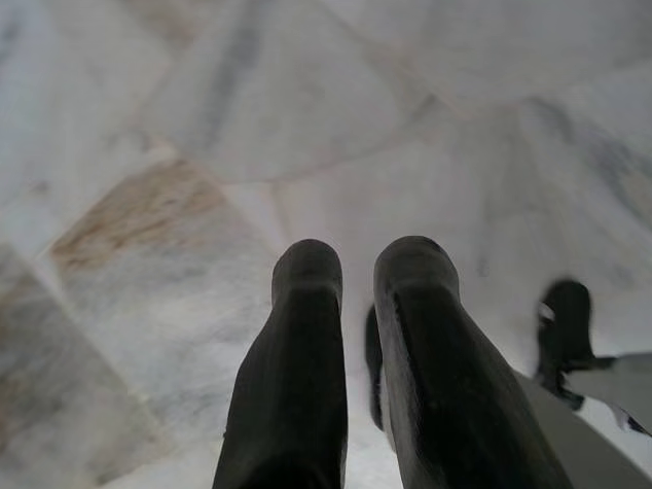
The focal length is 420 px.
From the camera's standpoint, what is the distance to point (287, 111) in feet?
2.004

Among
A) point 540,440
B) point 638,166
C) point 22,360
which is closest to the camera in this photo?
point 540,440

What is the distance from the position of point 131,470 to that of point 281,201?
477 mm

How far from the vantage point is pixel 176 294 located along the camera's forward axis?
2.066 feet

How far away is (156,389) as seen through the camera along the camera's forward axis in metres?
0.635

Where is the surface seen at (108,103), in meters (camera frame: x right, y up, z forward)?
(-0.329, 0.213, 0.625)

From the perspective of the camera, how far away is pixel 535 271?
60.1 centimetres

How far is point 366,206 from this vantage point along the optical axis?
0.611m

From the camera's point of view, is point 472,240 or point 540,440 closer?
point 540,440

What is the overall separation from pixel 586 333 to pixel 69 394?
73.3 cm

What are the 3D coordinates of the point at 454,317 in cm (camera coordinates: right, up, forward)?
(2.1, -1.2, 6.8)

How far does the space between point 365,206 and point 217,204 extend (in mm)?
220

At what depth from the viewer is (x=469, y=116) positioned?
23.53 inches

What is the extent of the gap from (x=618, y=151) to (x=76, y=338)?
85.1cm

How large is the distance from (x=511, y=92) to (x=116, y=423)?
77.2 cm

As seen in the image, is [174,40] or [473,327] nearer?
[473,327]

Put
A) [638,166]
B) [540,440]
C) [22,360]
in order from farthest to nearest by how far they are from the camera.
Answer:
1. [22,360]
2. [638,166]
3. [540,440]

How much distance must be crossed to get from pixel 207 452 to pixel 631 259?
2.267ft

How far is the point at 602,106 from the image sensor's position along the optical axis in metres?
0.588

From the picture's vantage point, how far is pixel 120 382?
25.09 inches

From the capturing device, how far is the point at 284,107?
611mm

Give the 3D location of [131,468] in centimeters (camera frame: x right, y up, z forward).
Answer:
(-30.2, -34.7, 64.1)
